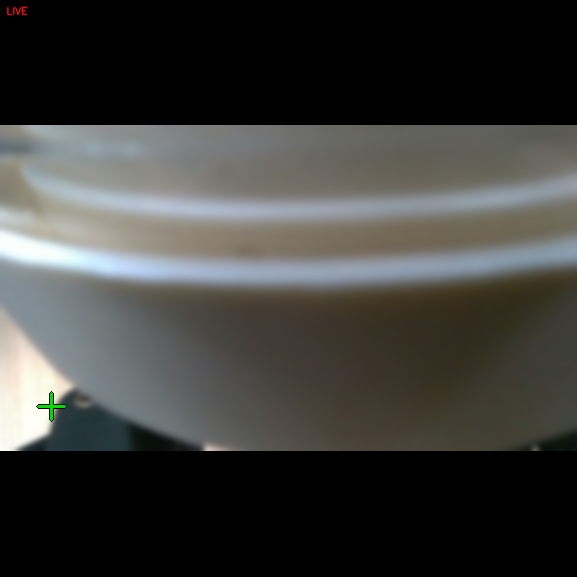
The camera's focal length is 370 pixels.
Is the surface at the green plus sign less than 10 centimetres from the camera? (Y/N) N
